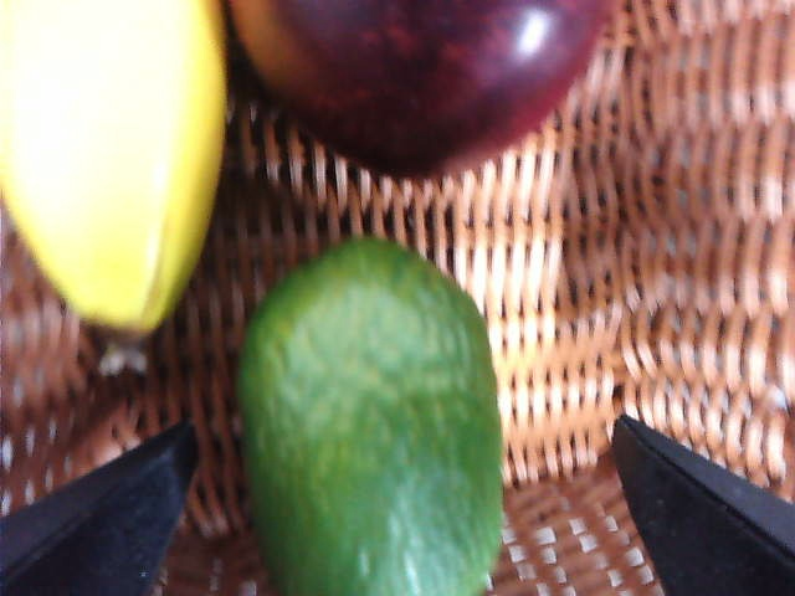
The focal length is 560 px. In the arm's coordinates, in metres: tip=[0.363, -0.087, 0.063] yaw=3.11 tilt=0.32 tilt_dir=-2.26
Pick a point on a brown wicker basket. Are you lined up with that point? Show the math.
Brown wicker basket: at (584, 312)
Going straight down, the gripper lands at: (411, 433)
Offset right in the picture ≈ 0.056 m
Offset up in the picture ≈ 0.021 m
Picture right, in the arm's axes = (cos(yaw), sin(yaw)) = (cos(3.11), sin(3.11)) = (-1.000, 0.032)
Picture up, in the arm's axes = (-sin(yaw), cos(yaw)) = (-0.032, -1.000)
Move = offset right · picture right + offset up · picture up = 0.056 · (-1.000, 0.032) + 0.021 · (-0.032, -1.000) = (-0.057, -0.019) m
Goal = tip + move = (0.363, -0.087) + (-0.057, -0.019) = (0.306, -0.106) m
Length of the move = √((-0.057)² + (-0.019)²) = 0.060 m
Lined up (within 0.02 m)? 0.060 ≥ 0.02, so no
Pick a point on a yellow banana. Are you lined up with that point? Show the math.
Yellow banana: at (113, 149)
Going straight down, the gripper lands at: (411, 433)
Offset right in the picture ≈ -0.054 m
Offset up in the picture ≈ 0.057 m
Picture right, in the arm's axes = (cos(yaw), sin(yaw)) = (cos(3.11), sin(3.11)) = (-1.000, 0.032)
Picture up, in the arm's axes = (-sin(yaw), cos(yaw)) = (-0.032, -1.000)
Move = offset right · picture right + offset up · picture up = -0.054 · (-1.000, 0.032) + 0.057 · (-0.032, -1.000) = (0.052, -0.059) m
Goal = tip + move = (0.363, -0.087) + (0.052, -0.059) = (0.415, -0.146) m
Length of the move = √(0.052² + (-0.059)²) = 0.079 m
Lined up (within 0.02 m)? 0.079 ≥ 0.02, so no
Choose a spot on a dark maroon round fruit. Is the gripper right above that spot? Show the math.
Dark maroon round fruit: at (416, 68)
Going straight down, the gripper lands at: (411, 433)
Offset right in the picture ≈ -0.004 m
Offset up in the picture ≈ 0.068 m
Picture right, in the arm's axes = (cos(yaw), sin(yaw)) = (cos(3.11), sin(3.11)) = (-1.000, 0.032)
Picture up, in the arm's axes = (-sin(yaw), cos(yaw)) = (-0.032, -1.000)
Move = offset right · picture right + offset up · picture up = -0.004 · (-1.000, 0.032) + 0.068 · (-0.032, -1.000) = (0.002, -0.068) m
Goal = tip + move = (0.363, -0.087) + (0.002, -0.068) = (0.365, -0.155) m
Length of the move = √(0.002² + (-0.068)²) = 0.068 m
Lined up (within 0.02 m)? 0.068 ≥ 0.02, so no
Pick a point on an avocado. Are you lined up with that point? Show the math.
Avocado: at (370, 424)
Going straight down, the gripper lands at: (411, 433)
Offset right in the picture ≈ -0.011 m
Offset up in the picture ≈ 0.010 m
Picture right, in the arm's axes = (cos(yaw), sin(yaw)) = (cos(3.11), sin(3.11)) = (-1.000, 0.032)
Picture up, in the arm's axes = (-sin(yaw), cos(yaw)) = (-0.032, -1.000)
Move = offset right · picture right + offset up · picture up = -0.011 · (-1.000, 0.032) + 0.010 · (-0.032, -1.000) = (0.011, -0.010) m
Goal = tip + move = (0.363, -0.087) + (0.011, -0.010) = (0.374, -0.097) m
Length of the move = √(0.011² + (-0.010)²) = 0.015 m
Lined up (within 0.02 m)? 0.015 < 0.02, so yes
